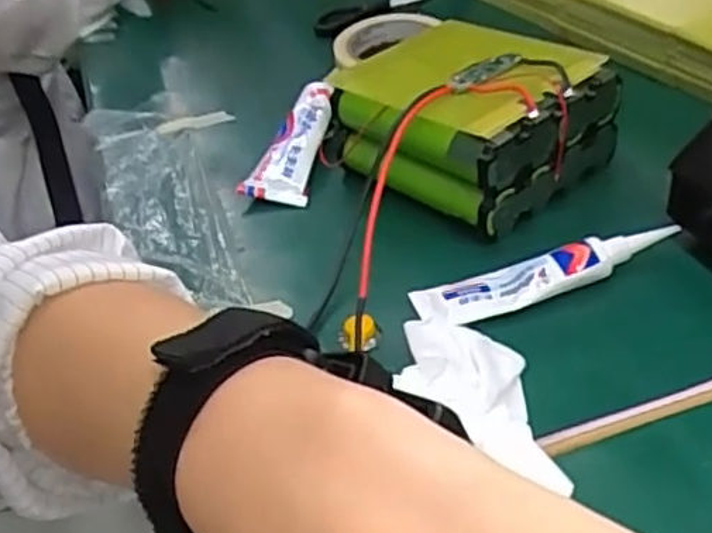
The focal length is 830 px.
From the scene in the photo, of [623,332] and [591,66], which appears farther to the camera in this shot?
[591,66]

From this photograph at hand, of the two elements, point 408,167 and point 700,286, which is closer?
point 700,286

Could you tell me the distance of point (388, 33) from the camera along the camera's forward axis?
839 millimetres

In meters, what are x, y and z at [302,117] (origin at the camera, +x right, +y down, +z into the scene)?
(-0.044, -0.121, 0.674)

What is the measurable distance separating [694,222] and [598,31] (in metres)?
0.322

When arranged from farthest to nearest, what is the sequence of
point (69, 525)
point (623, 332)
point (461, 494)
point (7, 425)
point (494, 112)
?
point (69, 525)
point (494, 112)
point (623, 332)
point (7, 425)
point (461, 494)

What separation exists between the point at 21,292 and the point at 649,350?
32.6cm

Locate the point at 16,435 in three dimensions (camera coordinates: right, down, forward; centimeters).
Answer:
(-11.5, 5.7, 28.0)

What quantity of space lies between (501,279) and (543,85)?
5.81 inches

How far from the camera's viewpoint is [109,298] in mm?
277

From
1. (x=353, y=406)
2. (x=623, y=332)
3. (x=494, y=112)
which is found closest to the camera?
(x=353, y=406)

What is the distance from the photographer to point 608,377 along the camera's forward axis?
449 mm

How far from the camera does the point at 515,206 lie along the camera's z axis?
1.778 ft

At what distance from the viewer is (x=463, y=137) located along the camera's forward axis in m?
0.514

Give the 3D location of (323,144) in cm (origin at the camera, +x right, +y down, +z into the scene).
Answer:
(-2.5, -9.2, 62.6)

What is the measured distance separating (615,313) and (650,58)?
339 mm

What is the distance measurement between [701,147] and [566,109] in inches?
3.53

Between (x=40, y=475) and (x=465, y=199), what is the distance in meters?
0.324

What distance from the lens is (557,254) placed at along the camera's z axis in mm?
489

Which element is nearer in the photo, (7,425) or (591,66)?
(7,425)

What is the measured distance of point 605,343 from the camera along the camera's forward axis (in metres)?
0.460

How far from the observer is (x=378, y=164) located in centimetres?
58.3

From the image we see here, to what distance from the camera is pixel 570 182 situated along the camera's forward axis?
0.587m
